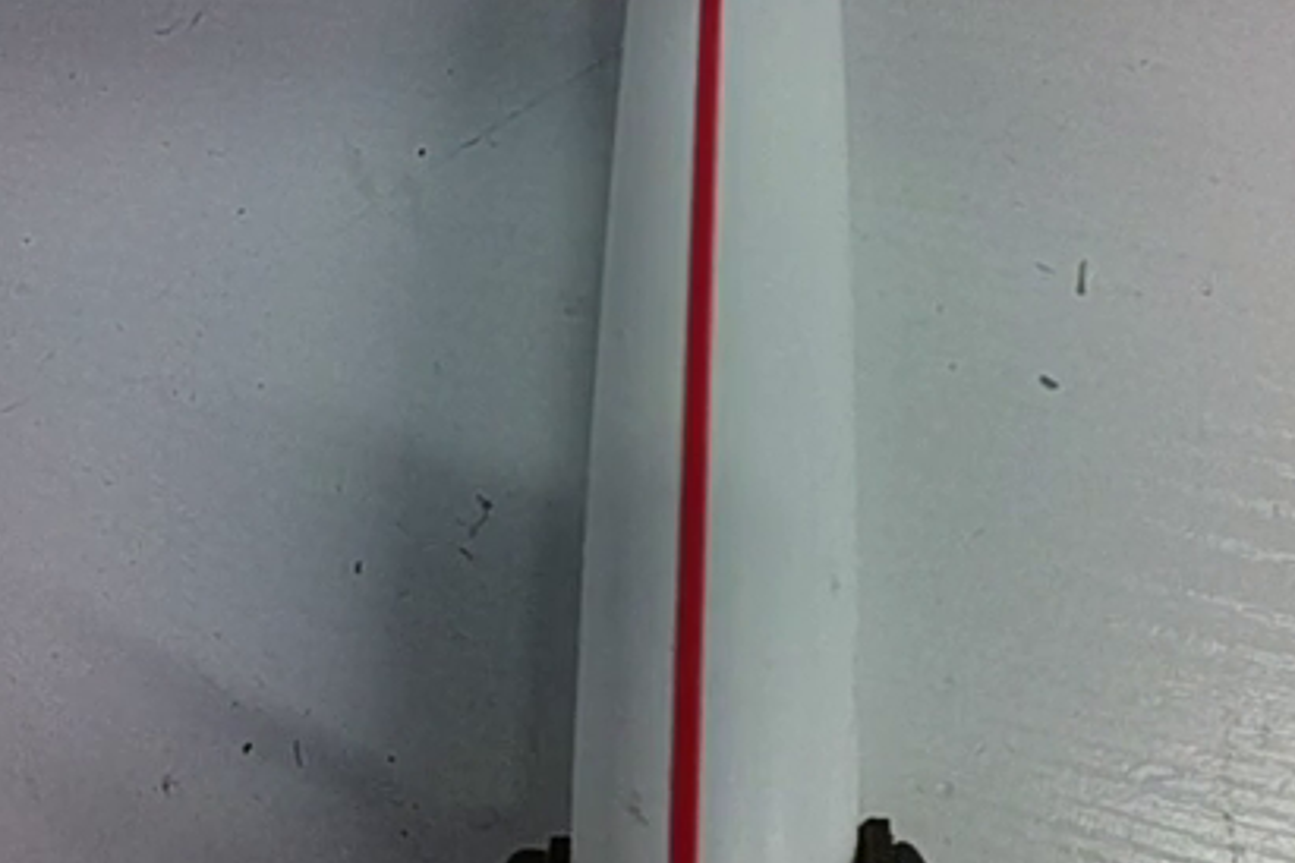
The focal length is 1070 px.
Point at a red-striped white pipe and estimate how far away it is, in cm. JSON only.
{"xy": [719, 811], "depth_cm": 8.4}
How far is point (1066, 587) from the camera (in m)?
0.104
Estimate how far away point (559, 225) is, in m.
0.132
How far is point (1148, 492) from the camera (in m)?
0.106
